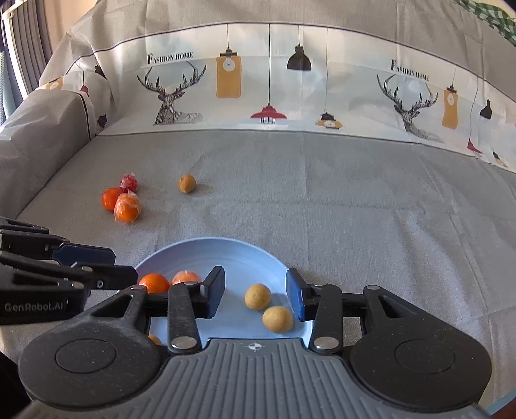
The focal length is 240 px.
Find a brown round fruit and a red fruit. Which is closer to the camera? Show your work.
Brown round fruit: pixel (257, 298), depth ≈ 22.3 cm
Red fruit: pixel (128, 184), depth ≈ 34.6 cm
Depths: 22.3 < 34.6
Answer: brown round fruit
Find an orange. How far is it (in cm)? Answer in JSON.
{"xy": [110, 197], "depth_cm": 32.1}
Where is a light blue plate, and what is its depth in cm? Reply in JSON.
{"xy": [248, 265], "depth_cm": 25.9}
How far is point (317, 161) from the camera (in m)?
0.40
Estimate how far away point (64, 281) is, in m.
0.10
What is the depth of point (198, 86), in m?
0.53
